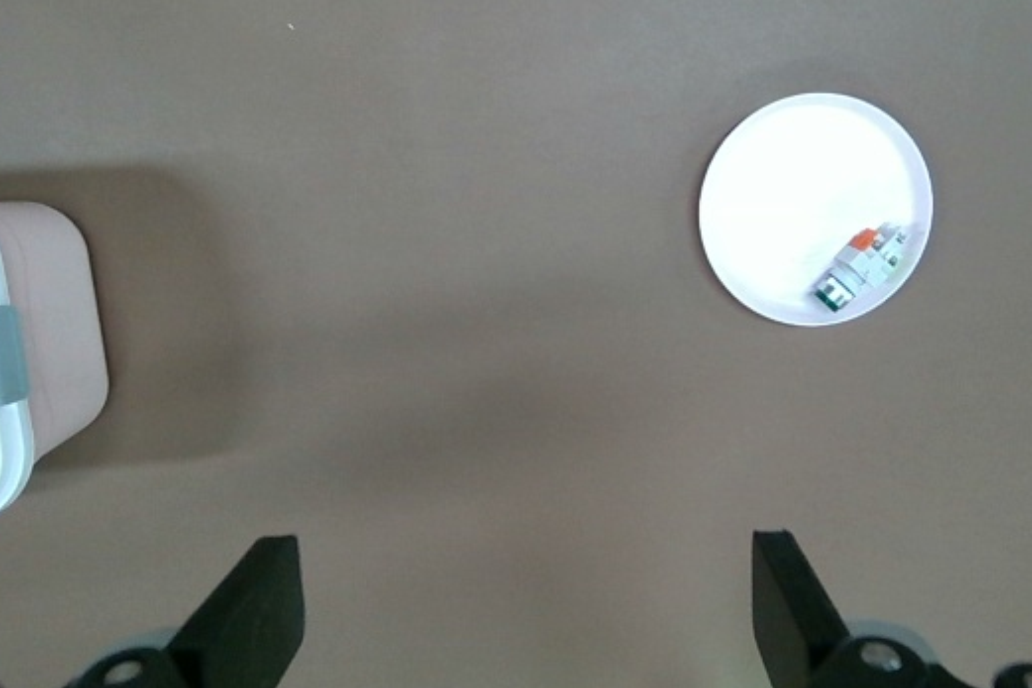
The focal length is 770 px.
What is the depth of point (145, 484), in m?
0.668
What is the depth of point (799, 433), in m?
0.650
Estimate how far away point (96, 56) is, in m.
0.615
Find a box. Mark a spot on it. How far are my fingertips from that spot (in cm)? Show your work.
Where the fingertips would meet: pixel (526, 547), depth: about 16.4 cm
Box: pixel (0, 365), depth: about 49.0 cm
Forward = object depth - fingertip depth = 49.0 - 16.4 = 32.6 cm
Right of the fingertips: about -36.1 cm
Down from the fingertips: about 0.3 cm
Straight-line distance = sqrt(forward^2 + right^2 + down^2) = sqrt(32.6^2 + (-36.1)^2 + 0.3^2) = 48.6 cm
